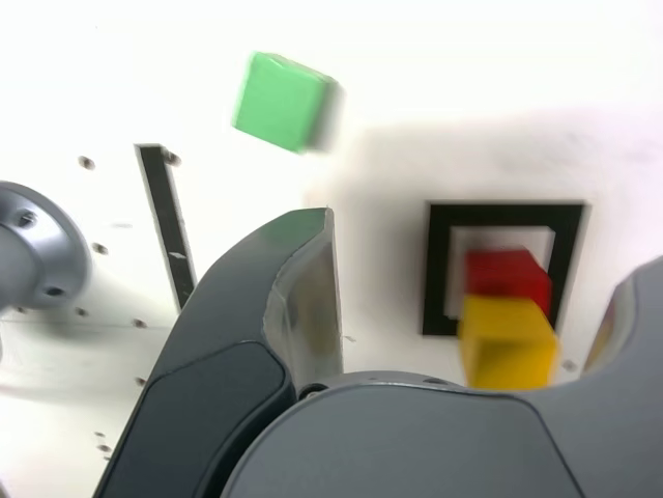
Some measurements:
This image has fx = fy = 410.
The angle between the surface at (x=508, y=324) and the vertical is 1 degree.
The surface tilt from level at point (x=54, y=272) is 33 degrees.
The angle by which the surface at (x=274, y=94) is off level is 0 degrees.
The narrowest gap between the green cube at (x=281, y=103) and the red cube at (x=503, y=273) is 0.123 m.
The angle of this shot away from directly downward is 27 degrees.
